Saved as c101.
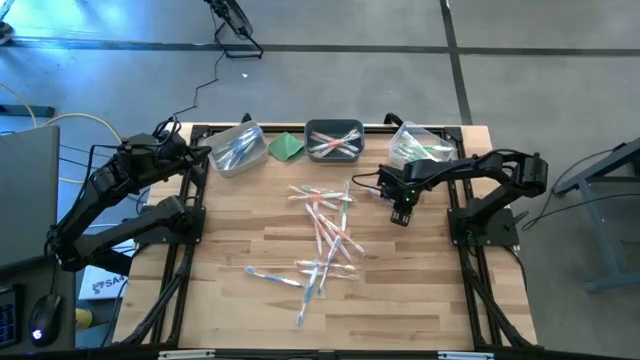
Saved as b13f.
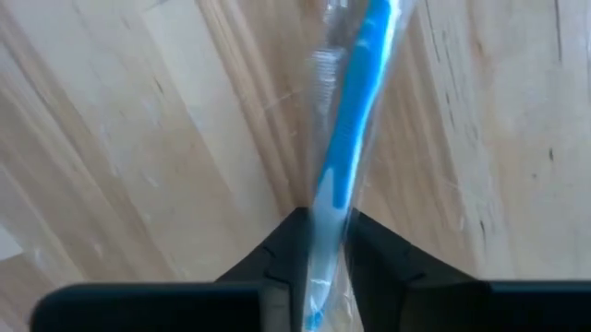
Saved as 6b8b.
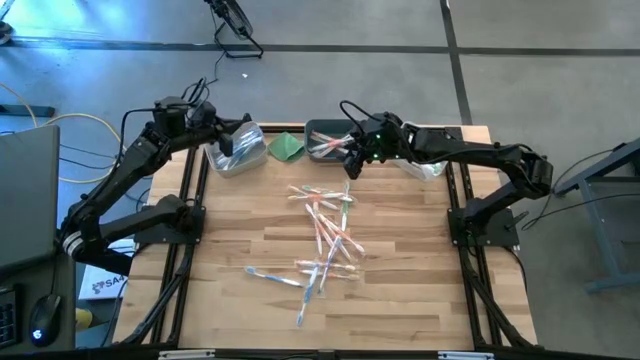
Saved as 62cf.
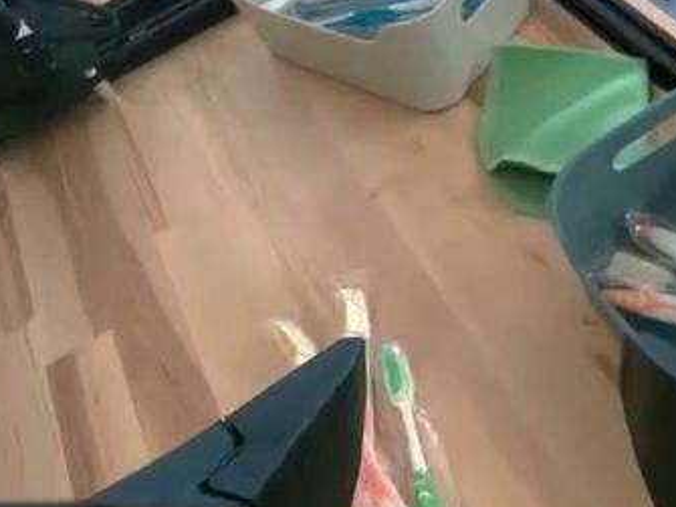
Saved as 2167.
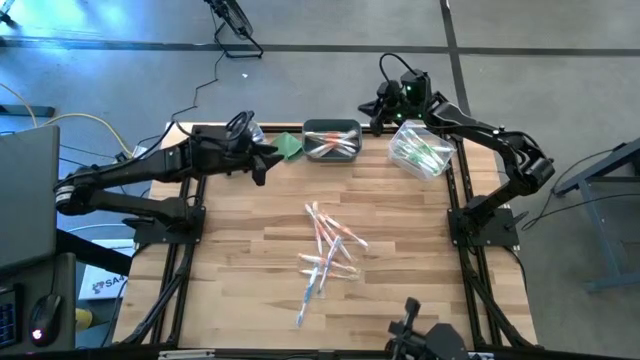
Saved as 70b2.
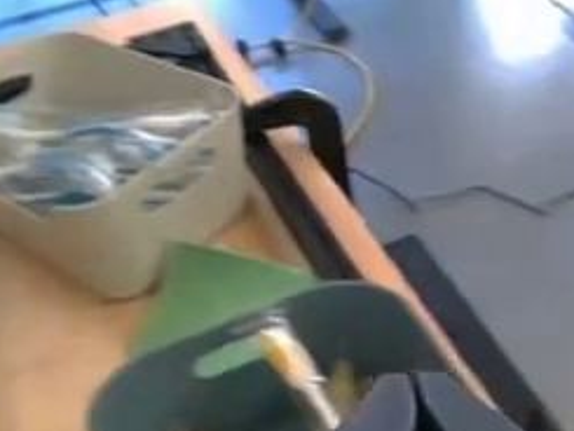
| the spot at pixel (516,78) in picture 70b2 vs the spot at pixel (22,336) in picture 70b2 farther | spot at pixel (516,78) in picture 70b2 |
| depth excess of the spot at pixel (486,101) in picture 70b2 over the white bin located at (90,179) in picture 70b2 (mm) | 1660 |
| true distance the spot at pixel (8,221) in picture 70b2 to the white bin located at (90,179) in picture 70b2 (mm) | 101 |
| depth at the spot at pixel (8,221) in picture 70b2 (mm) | 500 |
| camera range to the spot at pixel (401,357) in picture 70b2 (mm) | 331 |
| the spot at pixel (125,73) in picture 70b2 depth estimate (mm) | 554 |
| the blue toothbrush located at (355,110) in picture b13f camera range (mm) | 83 |
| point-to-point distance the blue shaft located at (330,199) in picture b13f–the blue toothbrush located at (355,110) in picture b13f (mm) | 28 |
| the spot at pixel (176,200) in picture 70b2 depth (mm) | 459 |
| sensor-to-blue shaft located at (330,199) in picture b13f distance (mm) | 91 |
